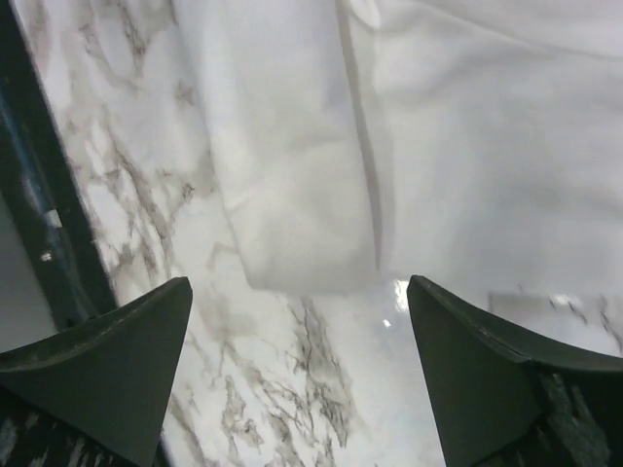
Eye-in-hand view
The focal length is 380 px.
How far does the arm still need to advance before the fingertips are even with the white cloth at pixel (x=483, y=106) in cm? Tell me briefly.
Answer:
That'd be 5.2 cm.
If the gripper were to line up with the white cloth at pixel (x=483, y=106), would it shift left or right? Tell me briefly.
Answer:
Right, no doubt.
